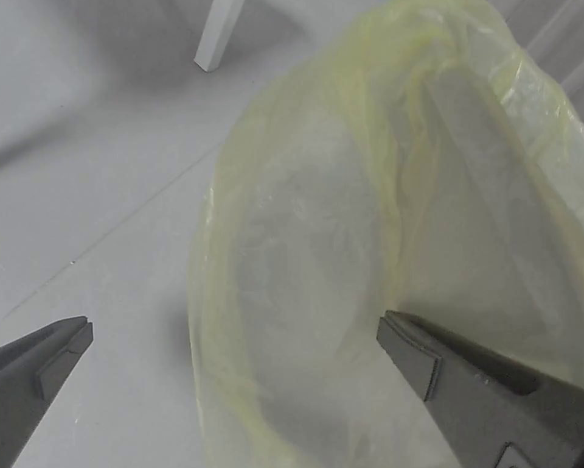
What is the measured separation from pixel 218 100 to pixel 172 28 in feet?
0.503

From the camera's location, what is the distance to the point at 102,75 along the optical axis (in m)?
0.284

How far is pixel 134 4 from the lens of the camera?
35.2 centimetres

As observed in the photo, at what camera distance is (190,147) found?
0.309 metres

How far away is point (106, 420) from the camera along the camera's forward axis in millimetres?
190

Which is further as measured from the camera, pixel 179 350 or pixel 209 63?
pixel 209 63

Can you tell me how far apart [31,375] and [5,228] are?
0.212 m

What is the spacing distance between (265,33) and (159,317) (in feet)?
1.551

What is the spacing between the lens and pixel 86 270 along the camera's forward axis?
0.217m

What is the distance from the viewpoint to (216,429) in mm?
228

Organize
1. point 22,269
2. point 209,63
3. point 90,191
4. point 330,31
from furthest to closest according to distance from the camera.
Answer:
1. point 330,31
2. point 209,63
3. point 90,191
4. point 22,269

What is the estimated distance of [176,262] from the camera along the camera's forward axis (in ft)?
0.851

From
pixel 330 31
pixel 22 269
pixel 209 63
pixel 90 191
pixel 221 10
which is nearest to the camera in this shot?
pixel 22 269

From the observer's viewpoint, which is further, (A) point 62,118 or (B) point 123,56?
(B) point 123,56

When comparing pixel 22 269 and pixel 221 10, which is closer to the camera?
pixel 22 269

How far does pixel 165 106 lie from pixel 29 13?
0.255 metres

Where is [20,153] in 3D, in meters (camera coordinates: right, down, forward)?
(-0.245, -0.063, 0.213)

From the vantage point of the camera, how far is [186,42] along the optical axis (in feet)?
1.210

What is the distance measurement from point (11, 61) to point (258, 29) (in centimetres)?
39.4

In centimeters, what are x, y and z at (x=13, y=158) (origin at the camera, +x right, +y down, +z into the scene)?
(-24.8, -5.7, 20.7)

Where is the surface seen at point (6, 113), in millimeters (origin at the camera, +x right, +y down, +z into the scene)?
(-279, -108, 213)

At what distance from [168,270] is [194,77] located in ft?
0.816

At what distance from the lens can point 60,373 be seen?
0.248 ft
